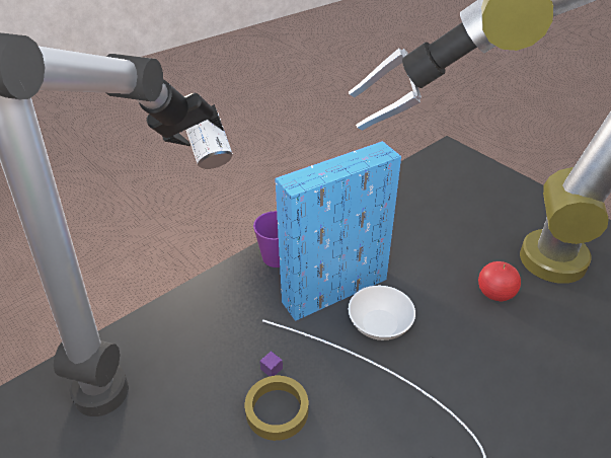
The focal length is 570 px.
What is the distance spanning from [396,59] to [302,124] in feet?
6.039

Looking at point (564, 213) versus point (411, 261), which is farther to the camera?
point (411, 261)

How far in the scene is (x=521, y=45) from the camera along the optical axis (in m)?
0.842

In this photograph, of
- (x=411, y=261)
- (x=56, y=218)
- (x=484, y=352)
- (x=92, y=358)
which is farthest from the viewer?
(x=411, y=261)

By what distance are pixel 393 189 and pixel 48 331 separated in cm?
139.0

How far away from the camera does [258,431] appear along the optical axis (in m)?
0.874

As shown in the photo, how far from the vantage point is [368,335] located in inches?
38.86

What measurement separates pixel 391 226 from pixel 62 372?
589 millimetres

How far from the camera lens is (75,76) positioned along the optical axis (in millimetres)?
702

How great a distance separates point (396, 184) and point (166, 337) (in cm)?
48.7

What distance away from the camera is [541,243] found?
1.122 meters

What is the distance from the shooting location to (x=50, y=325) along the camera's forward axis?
1884 millimetres

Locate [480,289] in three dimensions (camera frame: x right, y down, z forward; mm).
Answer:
(328, 113, 1076)

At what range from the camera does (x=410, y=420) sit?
902 mm

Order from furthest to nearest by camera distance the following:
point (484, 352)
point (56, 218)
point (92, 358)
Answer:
point (484, 352), point (92, 358), point (56, 218)

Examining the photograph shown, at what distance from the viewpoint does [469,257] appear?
116.9 cm

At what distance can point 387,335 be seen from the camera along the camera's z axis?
0.974 meters

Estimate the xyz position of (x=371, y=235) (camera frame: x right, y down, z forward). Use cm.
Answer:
(11.7, 1.2, 101.6)

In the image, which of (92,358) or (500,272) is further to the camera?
(500,272)

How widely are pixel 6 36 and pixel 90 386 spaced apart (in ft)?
1.755

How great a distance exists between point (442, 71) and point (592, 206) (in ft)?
1.162

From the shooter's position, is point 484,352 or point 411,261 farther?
point 411,261

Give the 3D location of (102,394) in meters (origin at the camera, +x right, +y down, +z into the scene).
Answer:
(-0.318, 0.260, 0.900)
